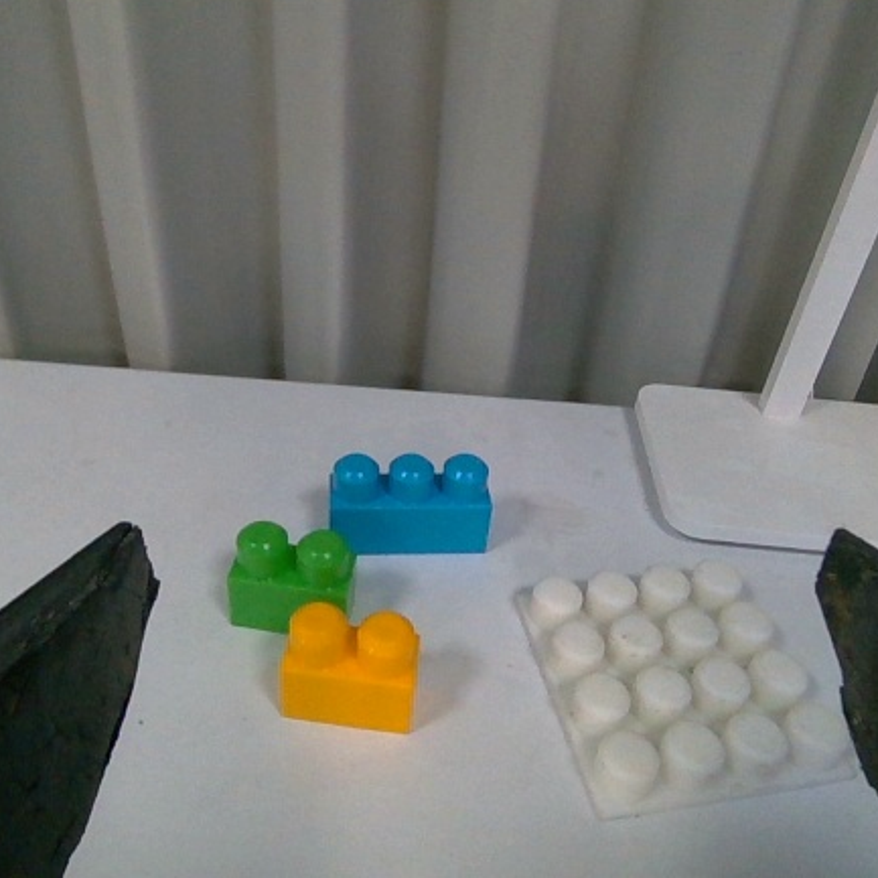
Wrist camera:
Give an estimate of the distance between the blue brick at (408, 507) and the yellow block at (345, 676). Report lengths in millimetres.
roughly 123 millimetres

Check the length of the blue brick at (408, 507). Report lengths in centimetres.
roughly 9 centimetres

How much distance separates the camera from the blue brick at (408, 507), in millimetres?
roughly 475 millimetres

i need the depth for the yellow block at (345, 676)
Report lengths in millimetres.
roughly 375 millimetres

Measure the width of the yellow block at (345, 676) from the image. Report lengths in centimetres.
roughly 6 centimetres

